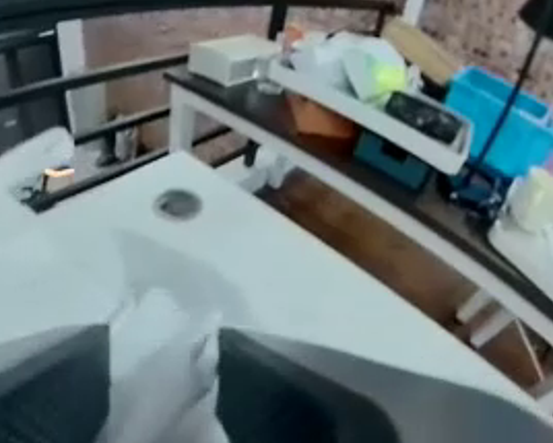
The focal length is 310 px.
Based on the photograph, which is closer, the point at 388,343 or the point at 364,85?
the point at 388,343

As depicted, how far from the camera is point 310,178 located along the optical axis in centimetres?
187.5

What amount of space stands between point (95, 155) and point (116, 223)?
6106 millimetres

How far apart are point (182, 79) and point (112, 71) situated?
19.7 cm

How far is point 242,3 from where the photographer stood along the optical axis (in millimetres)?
917

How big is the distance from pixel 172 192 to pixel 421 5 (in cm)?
256.9

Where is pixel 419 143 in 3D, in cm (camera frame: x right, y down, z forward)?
(23.2, -11.6, 50.0)

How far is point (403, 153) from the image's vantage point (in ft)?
1.84

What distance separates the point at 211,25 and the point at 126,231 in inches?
141.73

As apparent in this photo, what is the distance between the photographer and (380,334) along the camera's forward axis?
0.33m

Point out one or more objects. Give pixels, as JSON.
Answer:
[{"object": "blue box", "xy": [521, 145]}]

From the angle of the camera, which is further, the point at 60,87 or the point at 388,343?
the point at 60,87

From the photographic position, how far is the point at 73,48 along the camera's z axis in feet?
15.06

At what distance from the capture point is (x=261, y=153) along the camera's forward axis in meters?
1.67

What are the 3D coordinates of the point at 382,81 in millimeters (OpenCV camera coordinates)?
(198, -237, 538)

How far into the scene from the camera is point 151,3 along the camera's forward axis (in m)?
0.64

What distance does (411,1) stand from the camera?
1.97 m

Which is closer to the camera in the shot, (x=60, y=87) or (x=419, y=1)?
(x=60, y=87)
